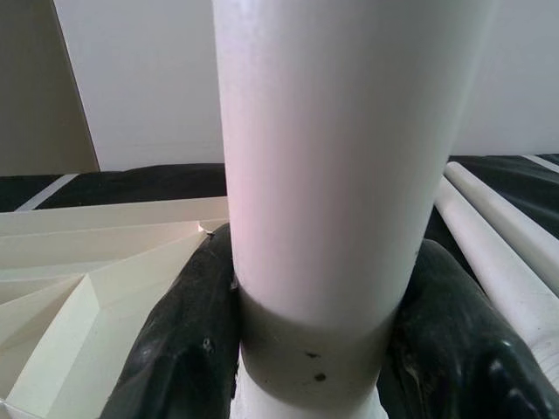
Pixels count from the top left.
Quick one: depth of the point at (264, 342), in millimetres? 69 mm.
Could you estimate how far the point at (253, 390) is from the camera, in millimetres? 81 mm.
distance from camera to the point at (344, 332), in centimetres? 6.2 cm.
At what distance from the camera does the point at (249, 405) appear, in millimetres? 86 mm.
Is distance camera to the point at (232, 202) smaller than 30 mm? No.
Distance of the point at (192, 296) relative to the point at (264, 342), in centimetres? 1.8 cm.
